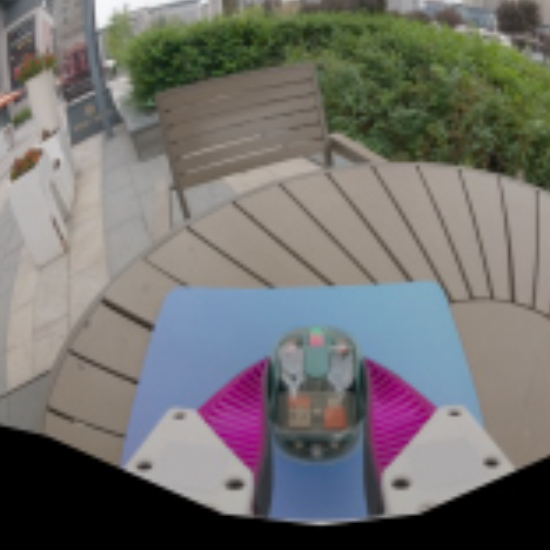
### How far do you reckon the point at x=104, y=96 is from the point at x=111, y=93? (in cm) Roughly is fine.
37 cm.

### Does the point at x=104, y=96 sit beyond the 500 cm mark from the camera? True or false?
False.

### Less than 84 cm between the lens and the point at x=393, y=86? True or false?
False.

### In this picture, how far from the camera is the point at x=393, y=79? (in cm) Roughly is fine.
187 cm.

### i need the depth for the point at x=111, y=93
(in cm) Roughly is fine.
355 cm.

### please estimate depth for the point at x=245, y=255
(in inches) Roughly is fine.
13 in.

